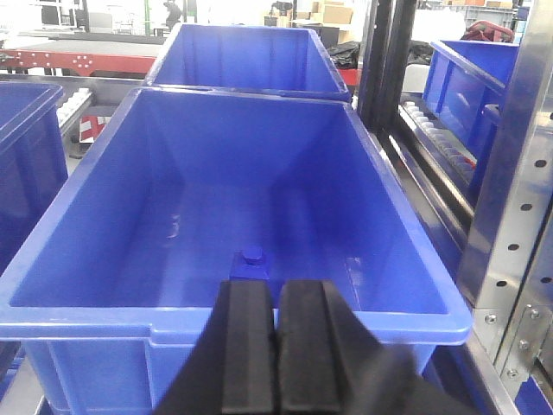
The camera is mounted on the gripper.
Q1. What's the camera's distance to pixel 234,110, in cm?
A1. Approximately 70.0 cm

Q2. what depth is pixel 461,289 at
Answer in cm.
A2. Approximately 54.7 cm

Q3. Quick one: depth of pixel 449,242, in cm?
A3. Approximately 67.8 cm

